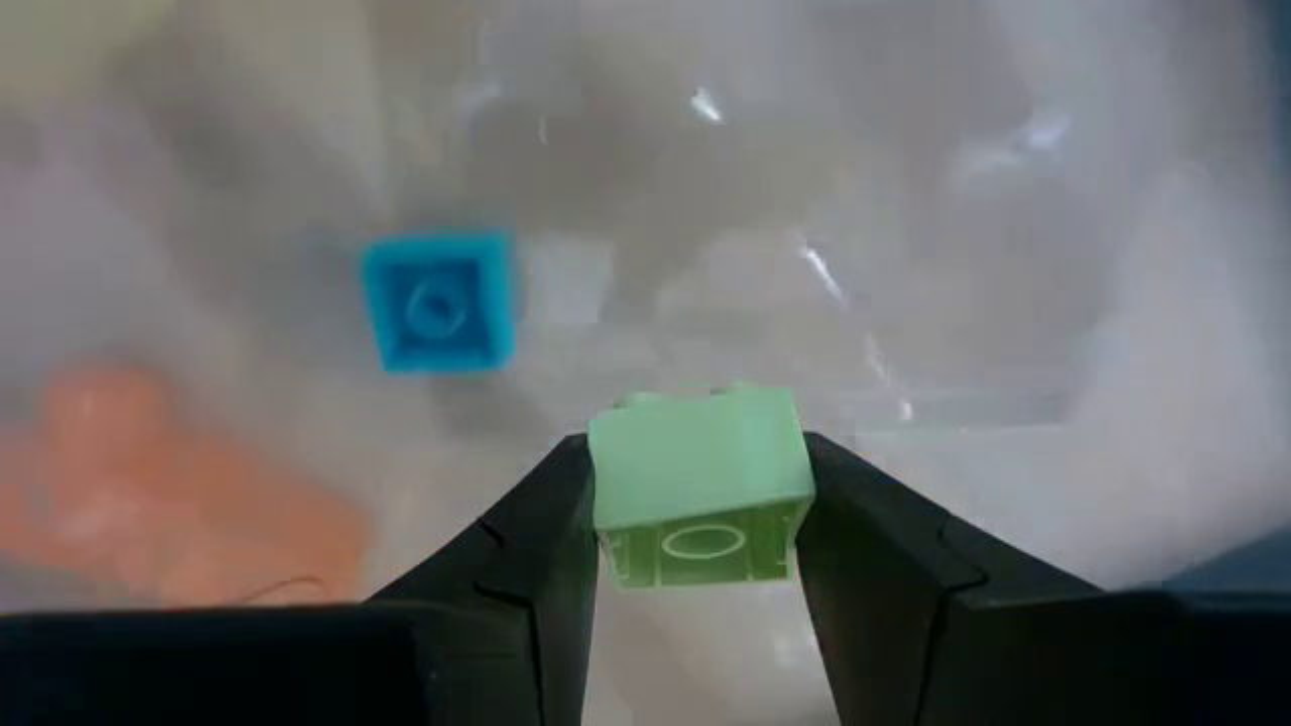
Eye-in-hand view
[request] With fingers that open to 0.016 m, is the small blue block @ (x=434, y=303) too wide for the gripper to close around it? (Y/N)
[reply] Y
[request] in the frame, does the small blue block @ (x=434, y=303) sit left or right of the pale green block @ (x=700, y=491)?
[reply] Left
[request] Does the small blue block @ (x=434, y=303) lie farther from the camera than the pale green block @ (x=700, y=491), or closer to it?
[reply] Farther
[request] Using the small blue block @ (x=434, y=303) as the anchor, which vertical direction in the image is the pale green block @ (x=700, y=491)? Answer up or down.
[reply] Down
